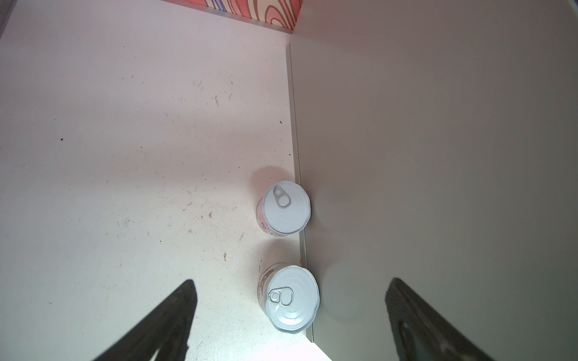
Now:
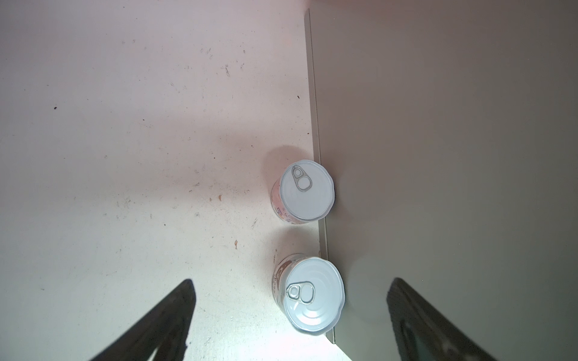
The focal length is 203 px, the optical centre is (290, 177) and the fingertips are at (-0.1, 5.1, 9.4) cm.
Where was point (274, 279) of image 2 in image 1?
[259, 286]
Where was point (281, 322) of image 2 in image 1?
[266, 325]
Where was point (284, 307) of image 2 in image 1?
[266, 310]
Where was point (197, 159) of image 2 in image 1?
[189, 181]
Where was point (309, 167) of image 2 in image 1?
[288, 187]
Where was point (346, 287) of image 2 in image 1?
[321, 290]
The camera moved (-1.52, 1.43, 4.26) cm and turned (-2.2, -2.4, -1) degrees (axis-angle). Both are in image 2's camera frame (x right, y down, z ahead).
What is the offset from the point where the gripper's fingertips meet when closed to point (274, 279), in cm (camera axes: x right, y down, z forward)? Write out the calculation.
Same point in image 1: (259, 286)
Lens distortion: small
With the camera's turn undone = (259, 286) rotated by (2.2, 2.4, 1) degrees = (266, 275)
Disparity in x = 266 − 274 = -8 px, too small to triangulate
Depth ≈ 26.9 cm
Right of the camera ≈ -2.2 cm
Down from the camera ≈ 12.7 cm
Offset = (right, down, depth) − fingertips = (-2.2, 12.7, 26.9) − (-0.1, 5.1, 9.4) = (-2.1, 7.6, 17.5) cm
Between the fingers? no
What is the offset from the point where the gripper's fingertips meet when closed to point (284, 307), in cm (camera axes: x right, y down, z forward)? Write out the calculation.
Same point in image 1: (266, 310)
Lens distortion: small
With the camera's turn undone = (266, 310) rotated by (2.2, 2.4, 1) degrees = (273, 298)
Disparity in x = 273 − 284 = -11 px
Pixels from centre = 273 − 290 = -17 px
Depth = (focal length × move right − pixels from centre × move ahead) / disparity = (203 × (-1.52) − (-17) × 4.26) / (-11) = (-308.56 − (-72.42)) / (-11) = -236.14 / (-11) = 21.5 cm
Right of the camera ≈ -0.7 cm
Down from the camera ≈ 12.9 cm
Offset = (right, down, depth) − fingertips = (-0.7, 12.9, 21.5) − (-0.1, 5.1, 9.4) = (-0.6, 7.8, 12.1) cm
Between the fingers? no
